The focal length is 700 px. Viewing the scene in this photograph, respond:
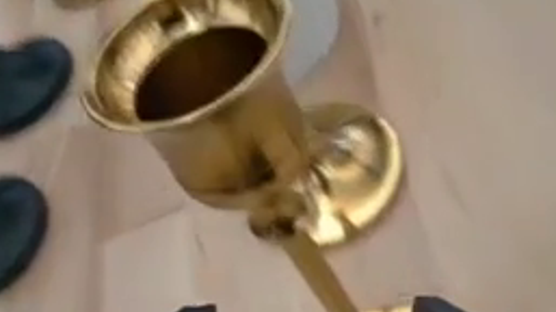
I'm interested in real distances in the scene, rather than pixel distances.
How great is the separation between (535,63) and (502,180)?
0.054m

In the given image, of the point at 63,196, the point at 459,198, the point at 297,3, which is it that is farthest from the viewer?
the point at 63,196

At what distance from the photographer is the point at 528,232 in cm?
23.7

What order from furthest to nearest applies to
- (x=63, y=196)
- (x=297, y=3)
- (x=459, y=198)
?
(x=63, y=196), (x=297, y=3), (x=459, y=198)

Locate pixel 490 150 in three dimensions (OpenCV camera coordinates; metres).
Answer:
(0.078, -0.002, 0.260)

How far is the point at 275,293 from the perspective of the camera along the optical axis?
0.258m

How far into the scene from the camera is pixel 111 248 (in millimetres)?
301

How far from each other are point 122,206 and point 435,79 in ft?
0.481

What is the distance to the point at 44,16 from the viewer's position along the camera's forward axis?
0.430 m

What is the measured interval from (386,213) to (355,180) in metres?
0.018

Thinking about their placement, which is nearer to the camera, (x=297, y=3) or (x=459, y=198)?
(x=459, y=198)

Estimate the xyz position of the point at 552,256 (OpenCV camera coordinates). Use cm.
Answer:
(8.9, 3.3, 22.9)

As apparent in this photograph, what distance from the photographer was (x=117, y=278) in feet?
0.951

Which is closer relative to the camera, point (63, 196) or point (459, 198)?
point (459, 198)

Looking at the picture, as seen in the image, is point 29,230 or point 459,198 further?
point 29,230

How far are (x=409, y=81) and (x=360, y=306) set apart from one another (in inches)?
3.95

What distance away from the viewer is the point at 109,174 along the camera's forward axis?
0.328 m

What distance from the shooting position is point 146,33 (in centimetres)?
11.0

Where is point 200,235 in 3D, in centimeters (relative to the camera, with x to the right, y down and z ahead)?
(-3.2, 3.3, 28.7)

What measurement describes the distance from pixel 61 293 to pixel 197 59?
0.708 ft

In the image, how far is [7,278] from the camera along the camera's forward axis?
30.9cm

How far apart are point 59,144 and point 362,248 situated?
177 millimetres

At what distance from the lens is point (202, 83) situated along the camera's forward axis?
11.2 cm
